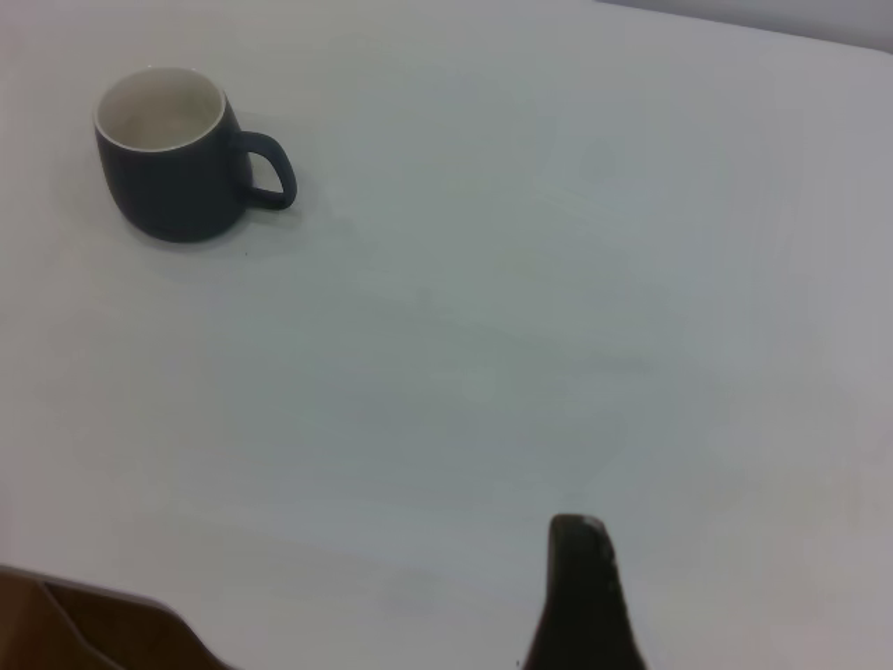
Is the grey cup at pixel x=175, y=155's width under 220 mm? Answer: yes
